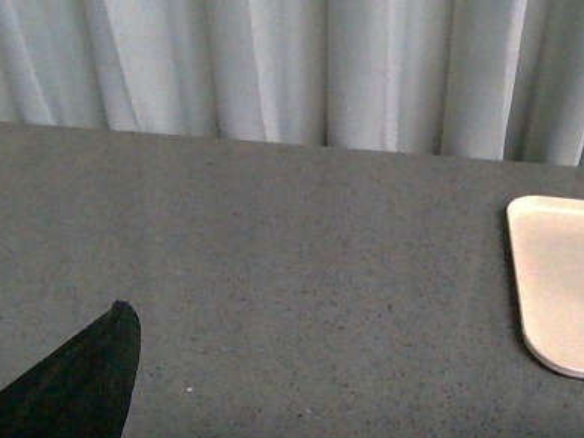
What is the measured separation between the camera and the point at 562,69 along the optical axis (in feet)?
1.935

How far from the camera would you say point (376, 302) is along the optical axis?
0.463 m

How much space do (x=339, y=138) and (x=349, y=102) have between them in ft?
0.164

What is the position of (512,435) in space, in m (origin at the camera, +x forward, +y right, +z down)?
(0.356, 0.133, 0.131)

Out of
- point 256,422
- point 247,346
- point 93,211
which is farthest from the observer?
point 93,211

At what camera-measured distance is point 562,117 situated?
612mm

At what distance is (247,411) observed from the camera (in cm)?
38.0

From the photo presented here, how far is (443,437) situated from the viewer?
359 millimetres

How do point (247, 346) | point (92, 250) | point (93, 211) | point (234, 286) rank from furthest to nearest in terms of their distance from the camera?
point (93, 211) > point (92, 250) > point (234, 286) > point (247, 346)

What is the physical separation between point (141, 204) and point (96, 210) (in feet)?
0.140

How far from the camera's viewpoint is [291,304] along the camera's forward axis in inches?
18.27

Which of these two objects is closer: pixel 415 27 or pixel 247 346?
pixel 247 346

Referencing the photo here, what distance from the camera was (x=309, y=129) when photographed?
2.351 feet

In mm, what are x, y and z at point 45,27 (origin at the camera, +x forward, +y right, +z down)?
(690, -282, -220)

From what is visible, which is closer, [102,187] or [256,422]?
[256,422]

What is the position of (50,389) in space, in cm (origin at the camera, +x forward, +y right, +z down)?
(7.8, -3.1, 2.2)

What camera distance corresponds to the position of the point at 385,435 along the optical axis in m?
0.361

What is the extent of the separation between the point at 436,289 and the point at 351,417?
146mm

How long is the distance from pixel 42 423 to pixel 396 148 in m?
0.653

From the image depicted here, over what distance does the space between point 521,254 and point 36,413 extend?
0.491 meters

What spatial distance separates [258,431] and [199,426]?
0.119ft

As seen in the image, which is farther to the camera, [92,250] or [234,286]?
[92,250]

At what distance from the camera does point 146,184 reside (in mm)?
636
